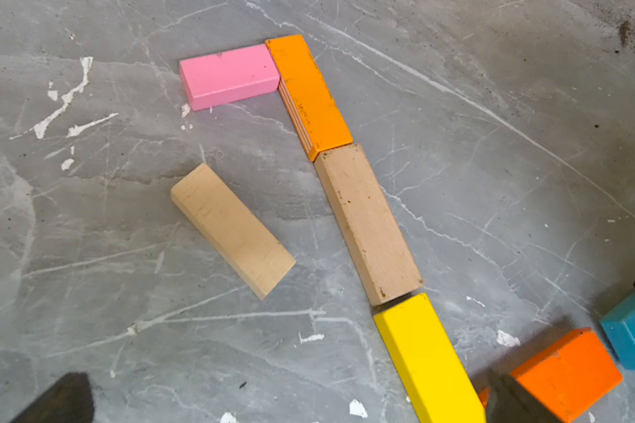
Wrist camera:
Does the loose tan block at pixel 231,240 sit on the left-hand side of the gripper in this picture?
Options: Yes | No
Yes
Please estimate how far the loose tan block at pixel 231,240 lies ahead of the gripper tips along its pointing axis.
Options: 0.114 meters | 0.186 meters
0.114 meters
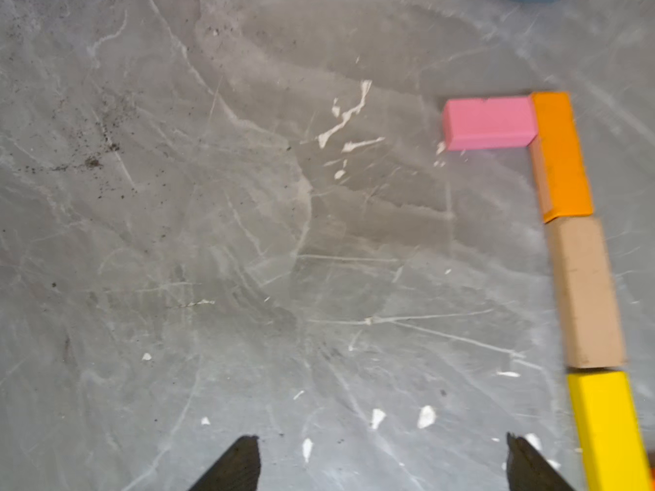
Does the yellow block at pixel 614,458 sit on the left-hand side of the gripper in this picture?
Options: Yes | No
No
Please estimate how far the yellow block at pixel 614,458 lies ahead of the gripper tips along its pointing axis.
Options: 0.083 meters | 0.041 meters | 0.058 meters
0.058 meters
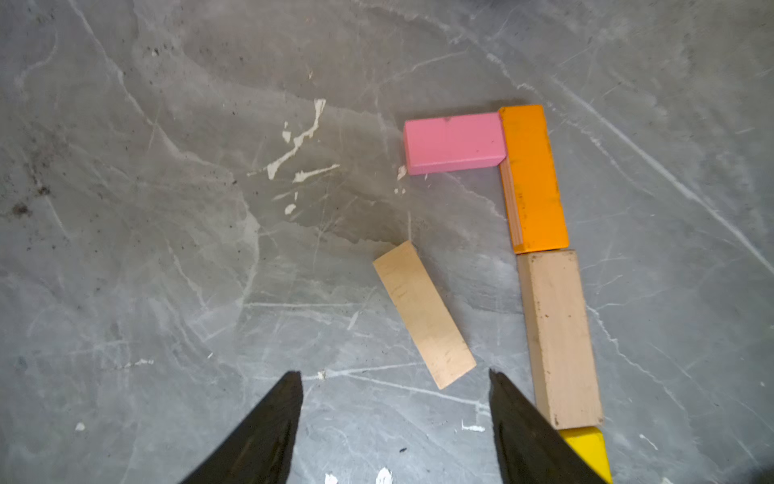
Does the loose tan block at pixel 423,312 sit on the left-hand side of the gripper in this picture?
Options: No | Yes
No
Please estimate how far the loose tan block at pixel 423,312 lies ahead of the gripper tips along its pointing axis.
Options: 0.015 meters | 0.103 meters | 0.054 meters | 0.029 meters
0.054 meters
